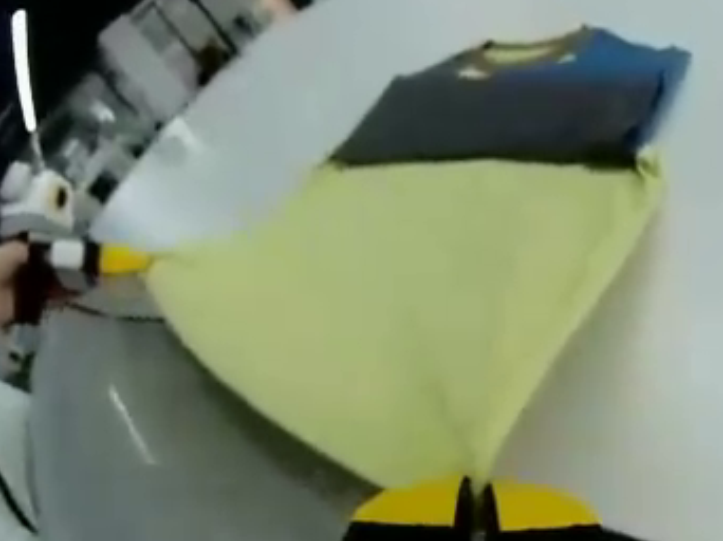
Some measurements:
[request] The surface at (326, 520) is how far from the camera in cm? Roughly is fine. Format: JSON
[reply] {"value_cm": 23}
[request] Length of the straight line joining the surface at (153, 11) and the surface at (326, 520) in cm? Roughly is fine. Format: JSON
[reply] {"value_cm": 786}
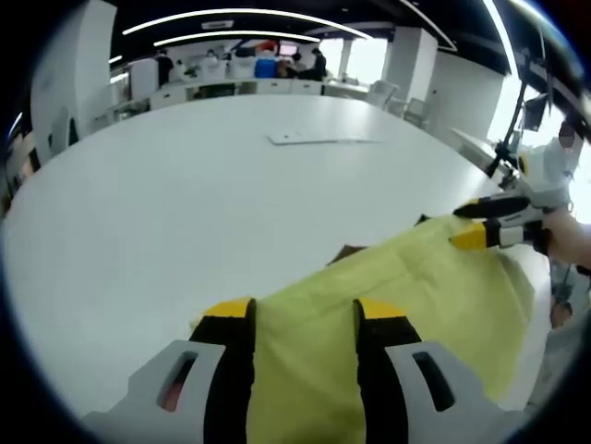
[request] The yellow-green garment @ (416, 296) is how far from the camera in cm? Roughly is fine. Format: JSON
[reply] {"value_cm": 13}
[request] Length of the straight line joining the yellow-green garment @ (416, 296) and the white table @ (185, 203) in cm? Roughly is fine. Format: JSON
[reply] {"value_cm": 24}
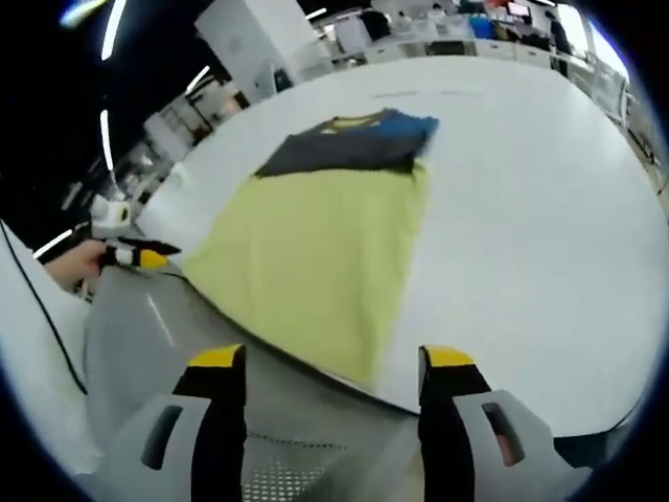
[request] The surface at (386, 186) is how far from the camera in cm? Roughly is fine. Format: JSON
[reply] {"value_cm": 25}
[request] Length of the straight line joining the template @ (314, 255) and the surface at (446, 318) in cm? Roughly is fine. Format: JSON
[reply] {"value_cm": 15}
